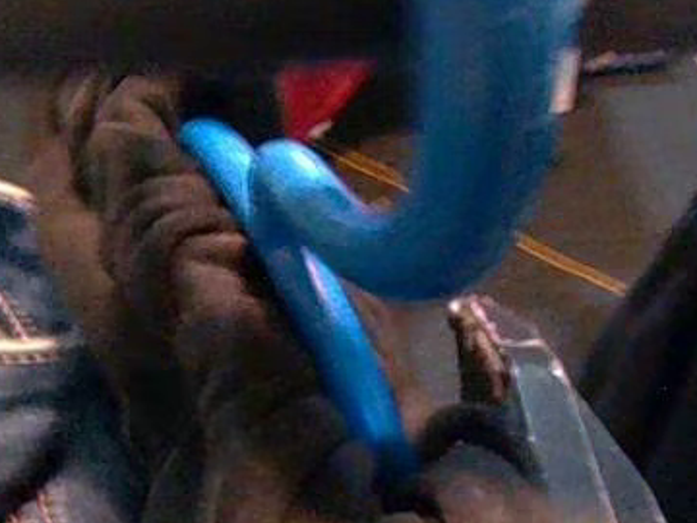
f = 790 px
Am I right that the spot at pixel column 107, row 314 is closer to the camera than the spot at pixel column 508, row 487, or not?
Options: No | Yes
No
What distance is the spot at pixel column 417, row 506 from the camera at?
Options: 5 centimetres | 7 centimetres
7 centimetres
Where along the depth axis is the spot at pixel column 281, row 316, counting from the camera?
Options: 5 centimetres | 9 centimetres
9 centimetres
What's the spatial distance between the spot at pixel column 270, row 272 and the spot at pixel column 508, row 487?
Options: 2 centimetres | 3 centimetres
3 centimetres
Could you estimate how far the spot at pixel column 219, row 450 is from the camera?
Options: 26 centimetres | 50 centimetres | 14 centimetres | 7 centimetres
7 centimetres
